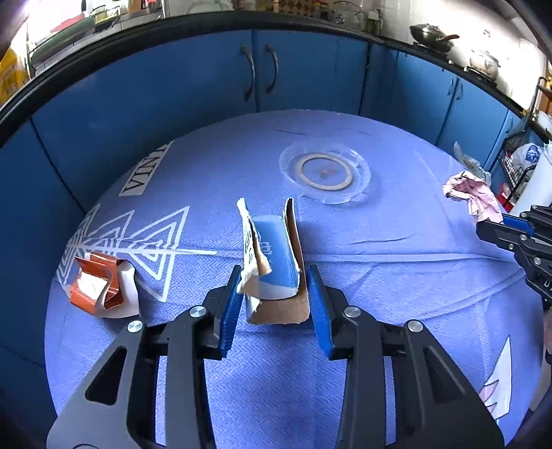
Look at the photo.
Camera-to-point <95, 247> range (inches)? Answer: Roughly 5.7 inches.
How much distance separates the camera from point <439, 102> (inches)? Answer: Roughly 31.3 inches.
Which of the two, the torn blue carton located at <276, 263> or point <297, 189>, is further from the camera? Answer: Point <297, 189>.
